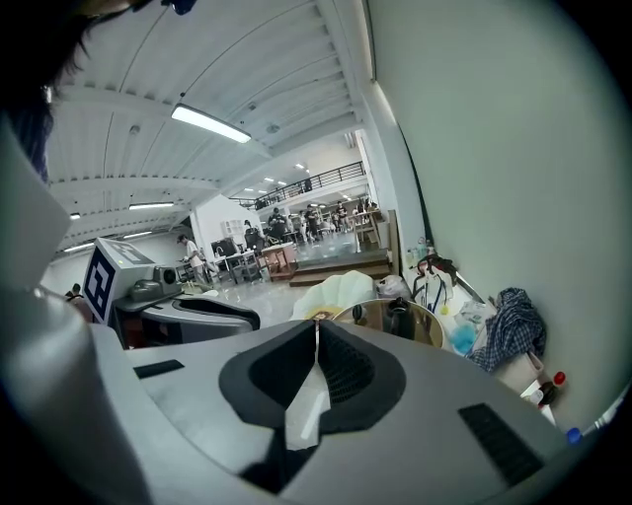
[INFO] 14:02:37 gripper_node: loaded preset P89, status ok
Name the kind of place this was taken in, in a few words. A large indoor workspace
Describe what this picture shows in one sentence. A fisheye view from a grey gripper with dark jaws shows a large, bright indoor space with people and desks in the background, and a clutter of items by a wall on the right.
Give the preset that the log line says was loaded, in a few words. P89
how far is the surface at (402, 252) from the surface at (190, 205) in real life The vector from the surface at (190, 205) to the surface at (402, 252) has a length of 20.0 feet.
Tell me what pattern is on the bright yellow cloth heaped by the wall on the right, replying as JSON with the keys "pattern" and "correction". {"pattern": "checked", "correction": "The cloth is dark blue and white, not bright yellow."}
